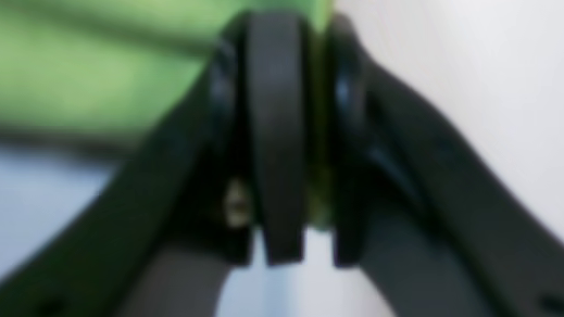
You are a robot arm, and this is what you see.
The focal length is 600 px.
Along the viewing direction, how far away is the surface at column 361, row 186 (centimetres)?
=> 9.4 cm
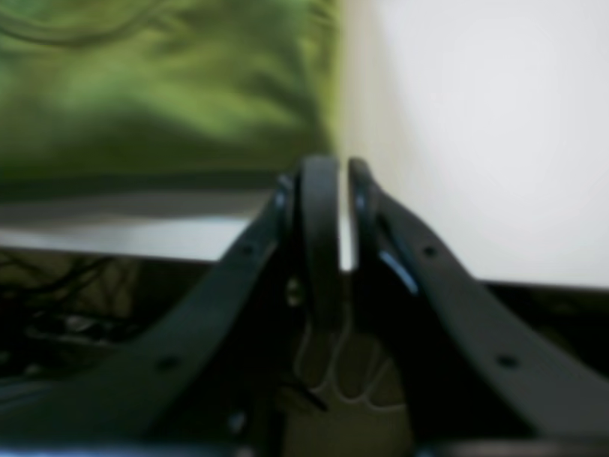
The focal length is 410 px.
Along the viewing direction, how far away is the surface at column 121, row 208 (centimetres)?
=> 19.8 cm
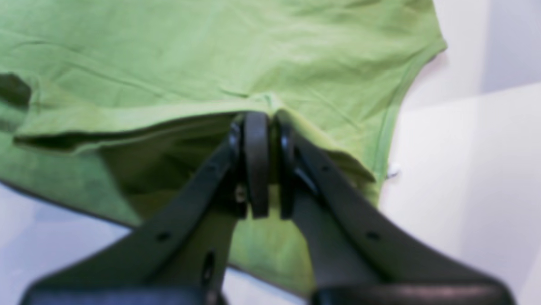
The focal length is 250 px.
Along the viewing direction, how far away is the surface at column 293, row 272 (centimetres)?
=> 17.7 cm
